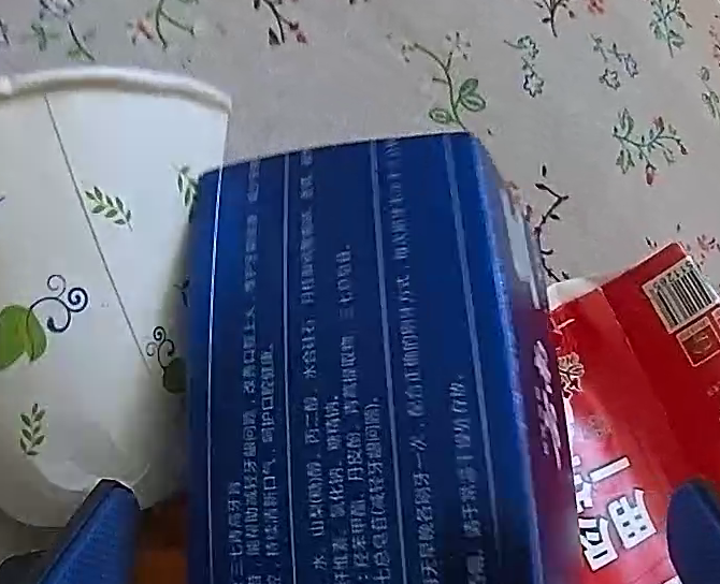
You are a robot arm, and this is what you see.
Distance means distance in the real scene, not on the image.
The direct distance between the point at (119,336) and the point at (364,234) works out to 1.9 inches.
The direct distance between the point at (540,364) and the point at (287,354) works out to 1.7 inches.
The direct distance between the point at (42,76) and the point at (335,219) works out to 2.4 inches.
